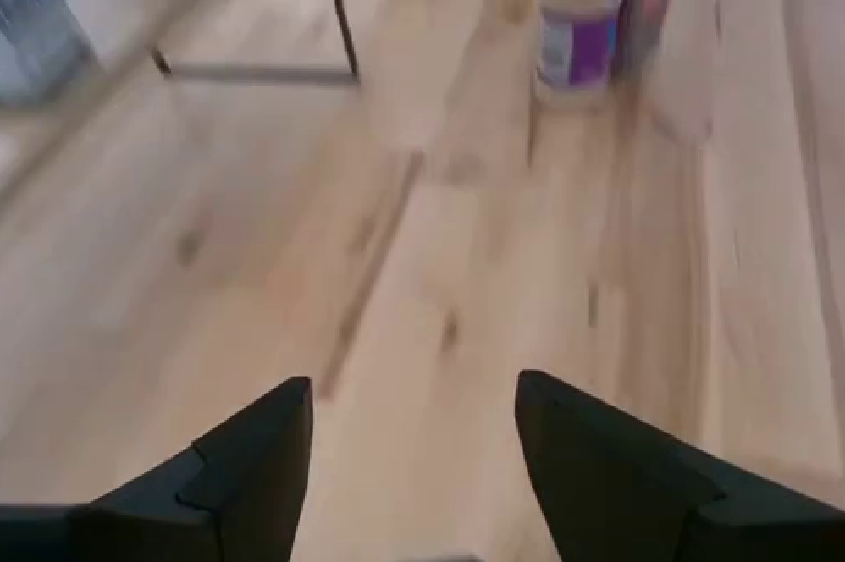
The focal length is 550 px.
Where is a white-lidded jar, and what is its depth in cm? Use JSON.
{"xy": [588, 53], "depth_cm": 34.1}
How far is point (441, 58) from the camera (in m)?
0.448
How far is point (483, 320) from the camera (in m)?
0.296
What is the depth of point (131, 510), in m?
0.056
